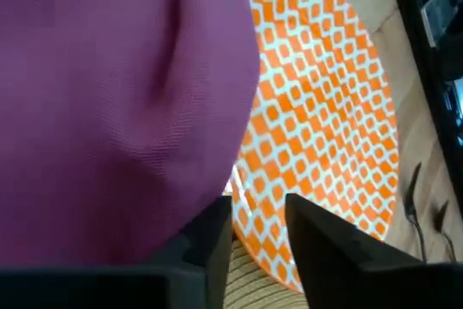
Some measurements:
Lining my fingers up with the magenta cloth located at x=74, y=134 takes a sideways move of 0.064 m to the left.
